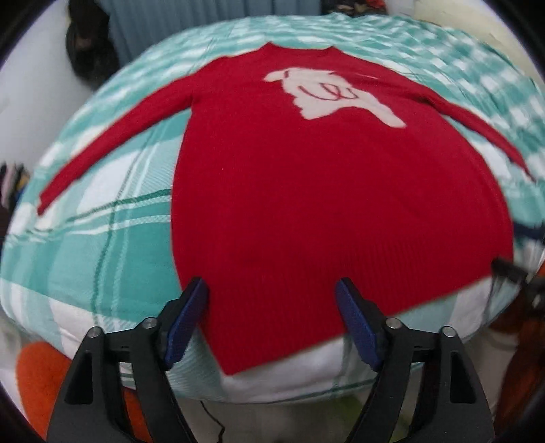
- distant one of the spot at (324, 120), the spot at (186, 280): The spot at (324, 120).
- the spot at (319, 72) distance from lens: 26 cm.
- the spot at (423, 203) distance from viewpoint: 12 cm.
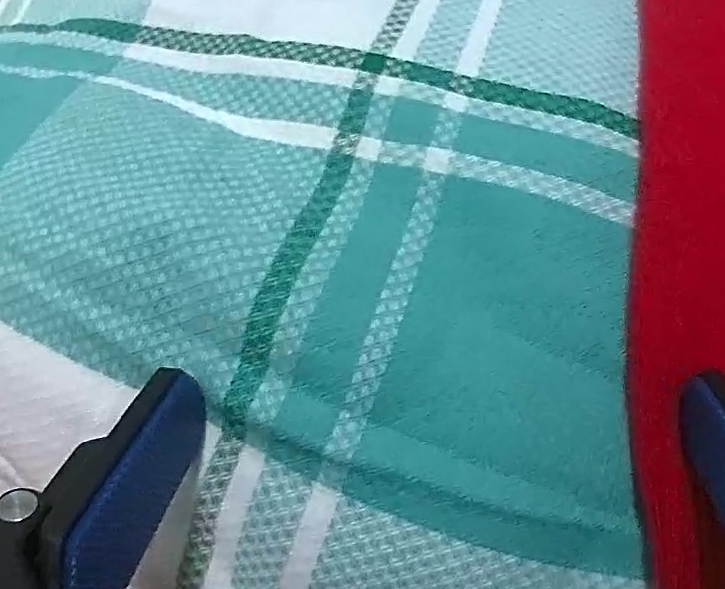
- distant one of the spot at (12, 177), the spot at (675, 316): The spot at (12, 177).
- the spot at (360, 293) distance from lens: 12 cm.
- the spot at (158, 3) distance from viewpoint: 17 cm.
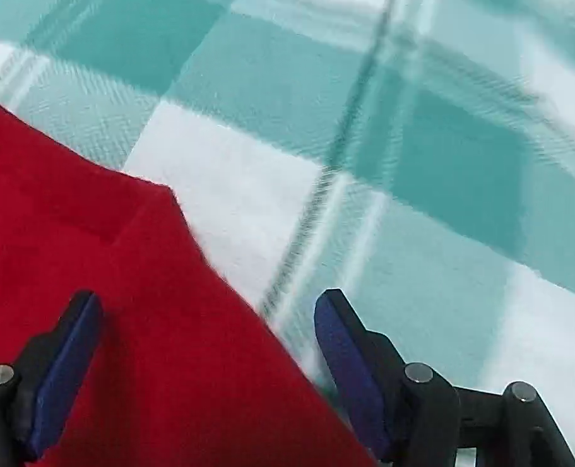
- distant one of the spot at (492, 125), the spot at (54, 466): The spot at (492, 125).
- the spot at (372, 267) distance from lens: 14 cm.
- the spot at (166, 64) distance from viewpoint: 16 cm.
